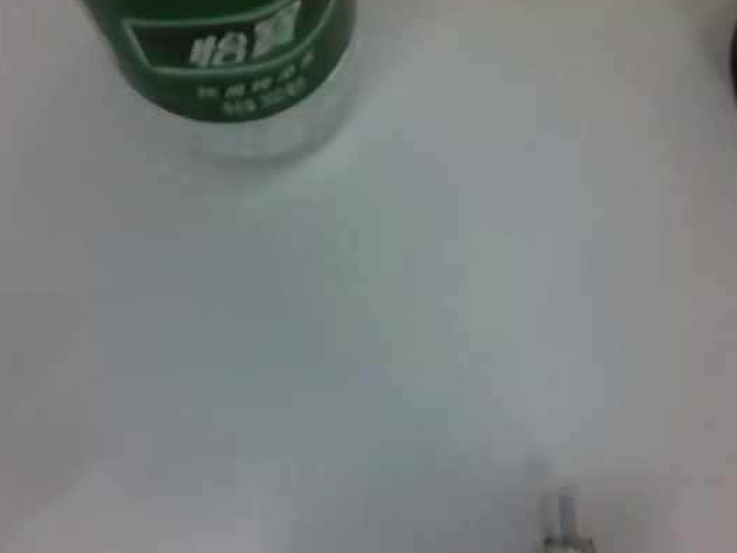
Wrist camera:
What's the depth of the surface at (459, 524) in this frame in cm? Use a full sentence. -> The z-distance from the camera to the surface at (459, 524) is 20 centimetres.
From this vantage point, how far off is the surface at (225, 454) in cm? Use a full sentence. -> The distance from the camera to the surface at (225, 454) is 20 centimetres.
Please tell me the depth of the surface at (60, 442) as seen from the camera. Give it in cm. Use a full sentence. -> The distance between the camera and the surface at (60, 442) comes out to 20 centimetres.
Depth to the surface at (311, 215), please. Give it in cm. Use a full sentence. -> Measured from the camera, the surface at (311, 215) is 22 centimetres away.
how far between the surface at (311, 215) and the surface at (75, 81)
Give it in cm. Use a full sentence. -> distance from the surface at (311, 215) to the surface at (75, 81) is roughly 8 centimetres
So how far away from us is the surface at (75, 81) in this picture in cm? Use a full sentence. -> From the viewpoint of this photo, the surface at (75, 81) is 23 centimetres away.
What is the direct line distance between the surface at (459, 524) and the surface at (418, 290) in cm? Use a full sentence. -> A string stretched from the surface at (459, 524) to the surface at (418, 290) would measure 6 centimetres.
